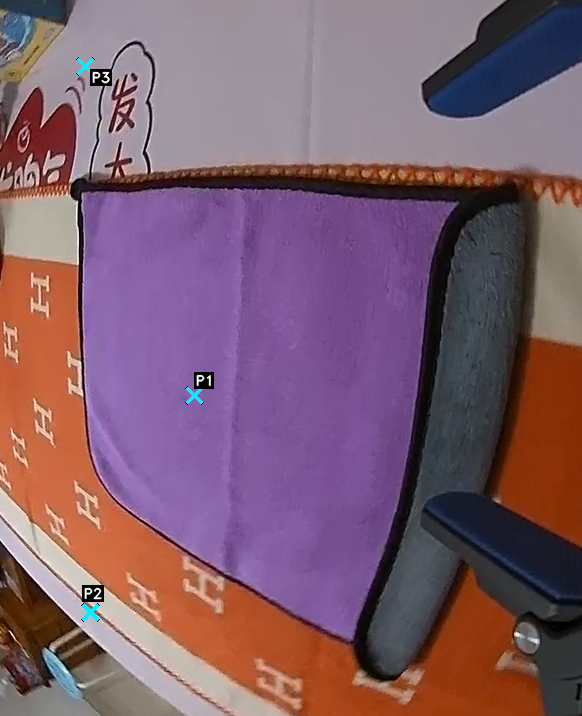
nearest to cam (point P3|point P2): Point P3.
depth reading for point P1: 327 millimetres.
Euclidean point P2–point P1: 447 millimetres.
